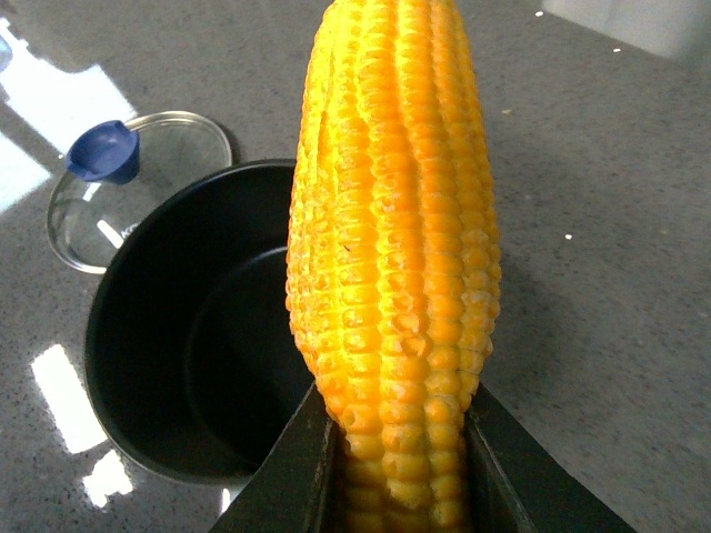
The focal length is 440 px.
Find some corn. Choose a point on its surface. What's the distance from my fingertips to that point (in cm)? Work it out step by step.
Where the fingertips would meet: pixel (390, 371), depth ≈ 10.0 cm
Corn: pixel (394, 255), depth ≈ 7.8 cm
Ahead = object depth - fingertip depth = 7.8 - 10.0 = -2.2 cm
Right of the fingertips ≈ -0.1 cm
Down from the fingertips ≈ -2.5 cm
Straight-line distance = √(ahead² + right² + down²) = √((-2.2)² + (-0.1)² + (-2.5)²) = 3.3 cm
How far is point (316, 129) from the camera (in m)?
0.096
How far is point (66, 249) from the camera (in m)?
0.363
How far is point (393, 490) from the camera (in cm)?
7.1
